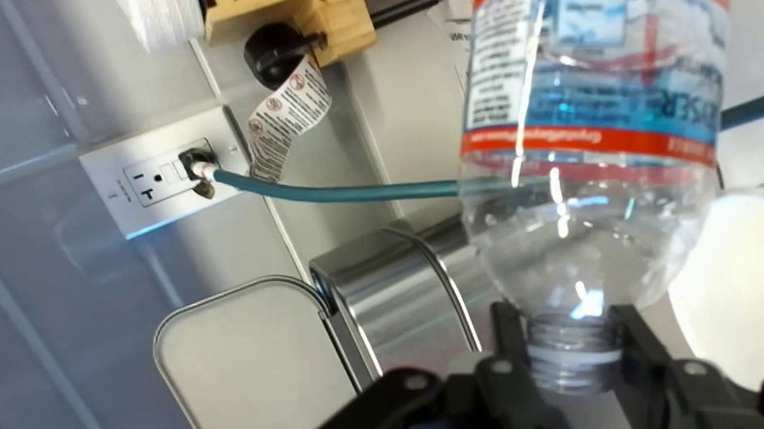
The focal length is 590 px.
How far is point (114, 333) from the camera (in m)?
0.47
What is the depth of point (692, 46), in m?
0.14
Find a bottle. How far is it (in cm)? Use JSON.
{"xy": [587, 186], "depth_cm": 14.2}
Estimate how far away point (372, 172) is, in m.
0.53
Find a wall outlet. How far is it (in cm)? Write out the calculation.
Pixel: (143, 184)
Edges: (152, 131), (186, 215)
Span in the image = √((186 − 152)² + (215 − 131)²) = 91 px
Actual span ≈ 6.7 cm
Depth = focal length × actual span / span in the image = 590 × 6.7 / 91 = 43.4 cm
